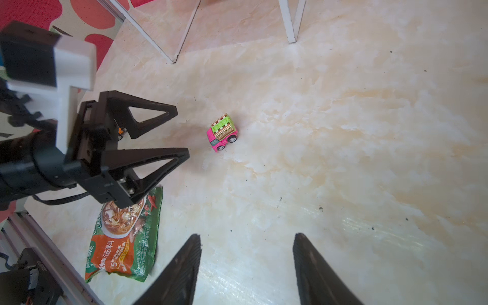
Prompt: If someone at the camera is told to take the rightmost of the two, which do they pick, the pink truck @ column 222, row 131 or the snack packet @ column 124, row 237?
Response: The pink truck.

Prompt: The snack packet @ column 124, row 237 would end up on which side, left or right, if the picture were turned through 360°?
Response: Left.

